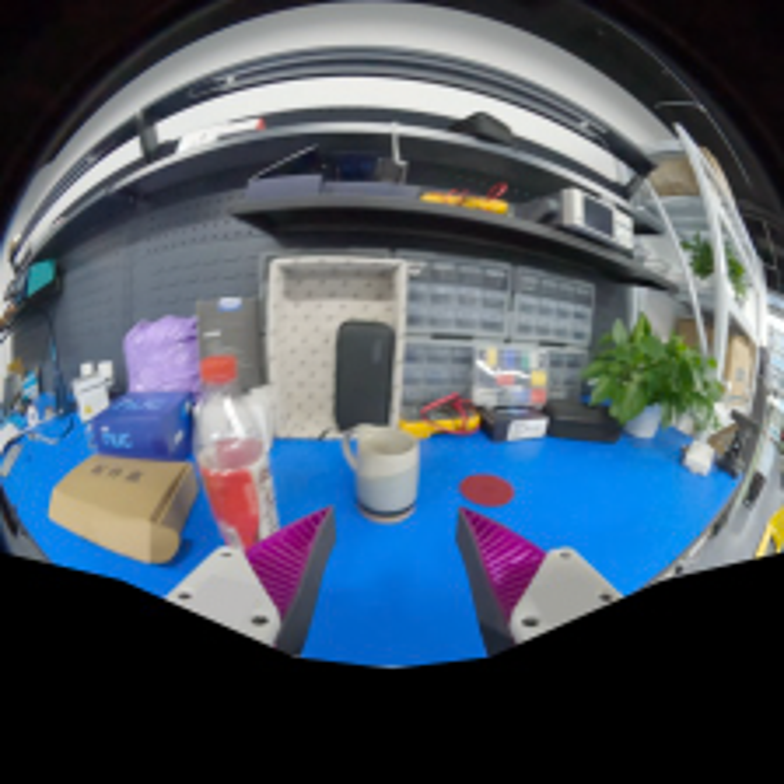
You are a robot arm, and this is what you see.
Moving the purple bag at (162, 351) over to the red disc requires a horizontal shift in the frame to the right.
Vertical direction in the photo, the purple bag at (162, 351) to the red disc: down.
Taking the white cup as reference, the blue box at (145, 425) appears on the left side in the photo.
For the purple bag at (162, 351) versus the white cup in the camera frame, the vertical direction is up.
